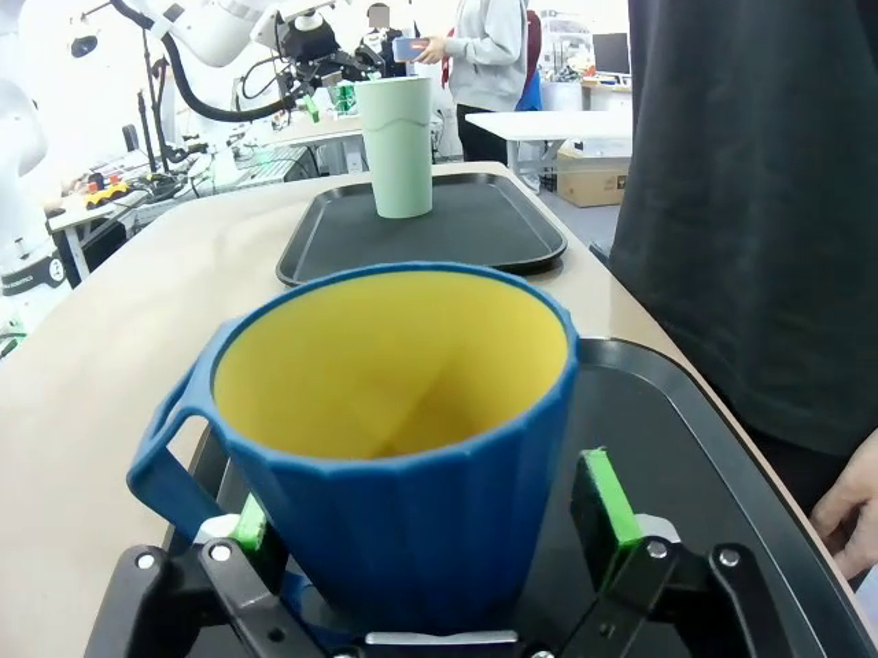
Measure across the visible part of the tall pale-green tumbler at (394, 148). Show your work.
Real size ~ 7.1 cm
Edges: (366, 148), (430, 148)
Size in the image = 430 - 366 = 64 px
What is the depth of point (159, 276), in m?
0.495
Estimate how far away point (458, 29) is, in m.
1.908
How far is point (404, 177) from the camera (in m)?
0.536
